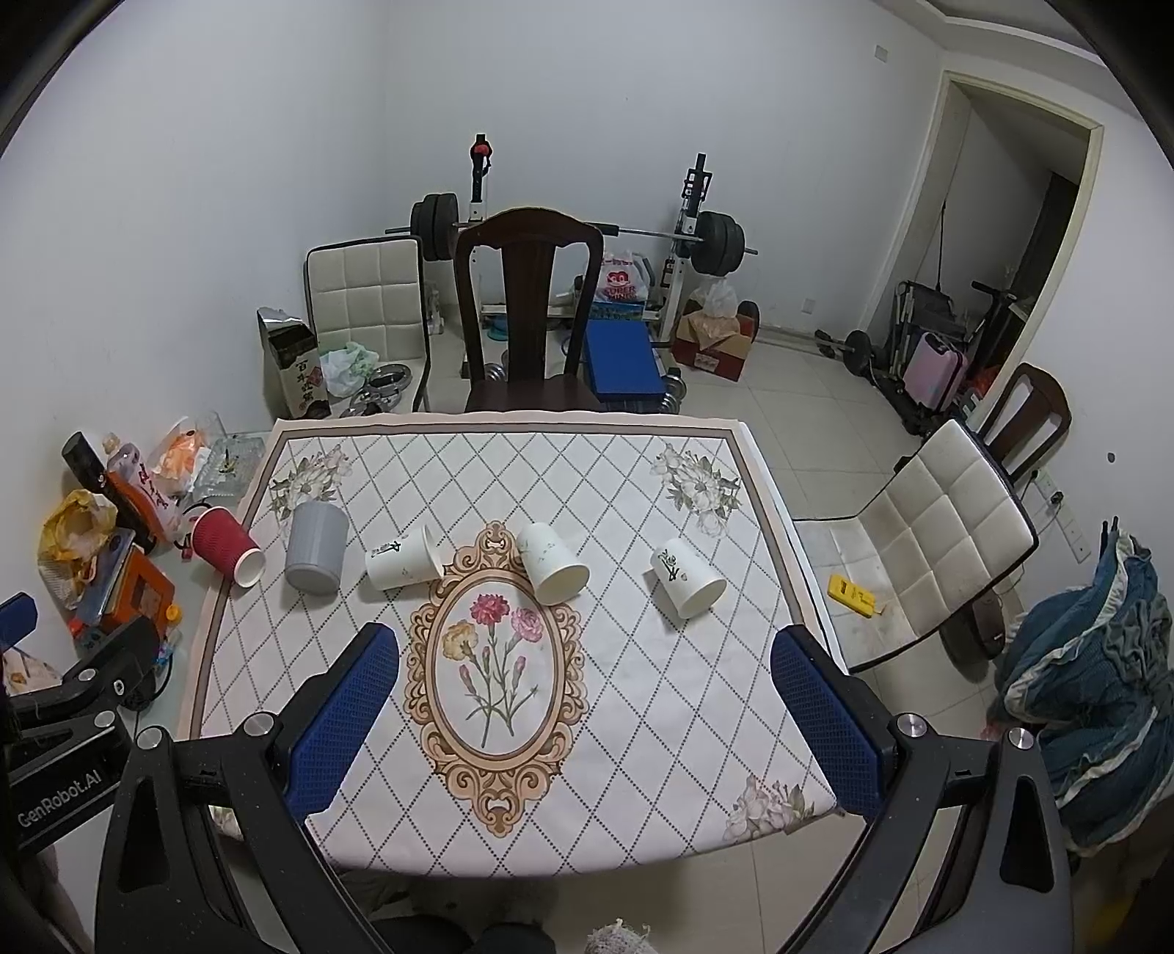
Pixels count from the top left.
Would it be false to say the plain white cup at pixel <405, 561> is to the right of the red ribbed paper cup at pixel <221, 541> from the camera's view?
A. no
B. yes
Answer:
A
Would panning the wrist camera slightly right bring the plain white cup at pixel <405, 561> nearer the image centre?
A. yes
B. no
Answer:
B
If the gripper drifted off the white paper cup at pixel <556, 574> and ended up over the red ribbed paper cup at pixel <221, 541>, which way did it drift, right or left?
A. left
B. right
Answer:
A
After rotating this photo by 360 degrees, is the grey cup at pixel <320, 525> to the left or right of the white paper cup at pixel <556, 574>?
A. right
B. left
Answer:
B
